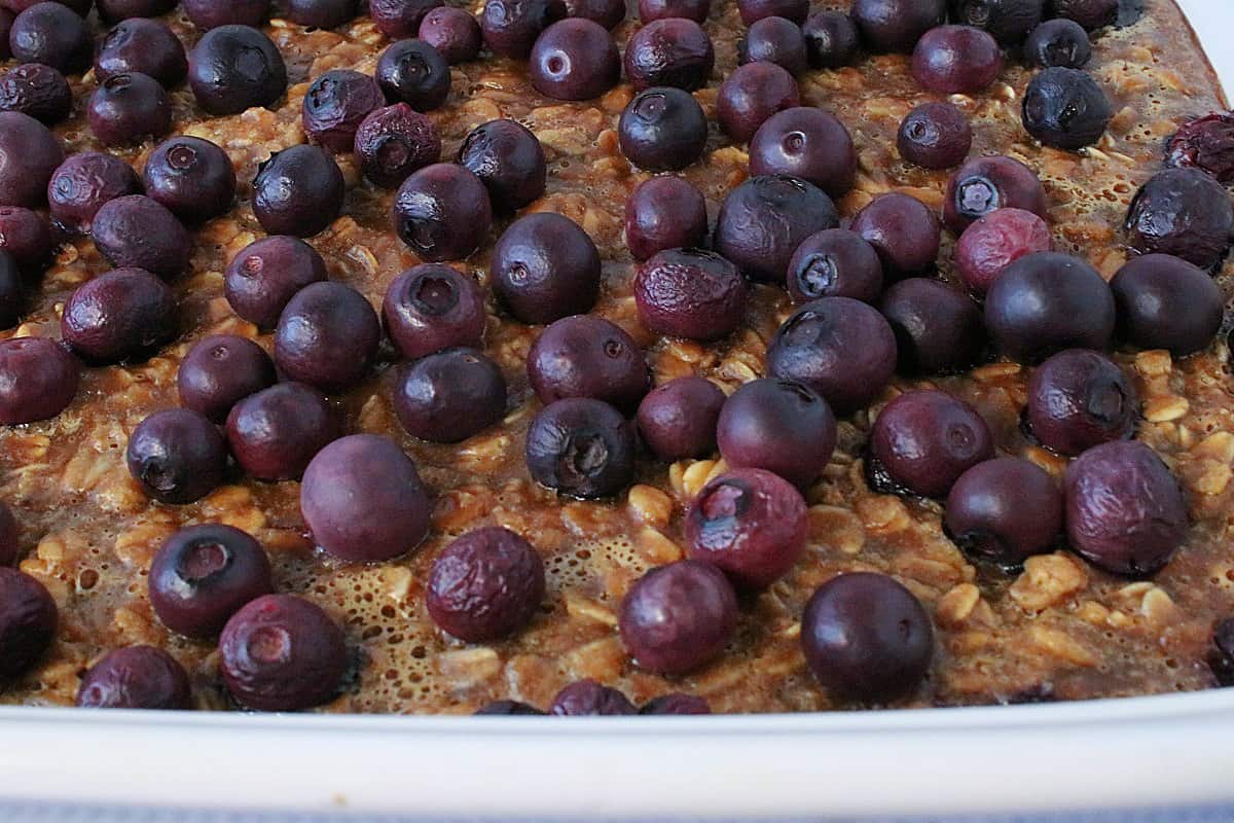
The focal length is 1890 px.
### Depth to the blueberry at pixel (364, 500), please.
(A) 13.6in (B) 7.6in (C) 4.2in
B

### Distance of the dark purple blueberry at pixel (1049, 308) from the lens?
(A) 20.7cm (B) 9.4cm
A

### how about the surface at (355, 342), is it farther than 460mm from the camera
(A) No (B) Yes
A

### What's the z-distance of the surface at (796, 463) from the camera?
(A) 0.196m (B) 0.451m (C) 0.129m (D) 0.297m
A

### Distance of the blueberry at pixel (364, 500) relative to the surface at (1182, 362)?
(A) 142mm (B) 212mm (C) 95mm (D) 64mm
C

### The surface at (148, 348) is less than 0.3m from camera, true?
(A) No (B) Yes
B

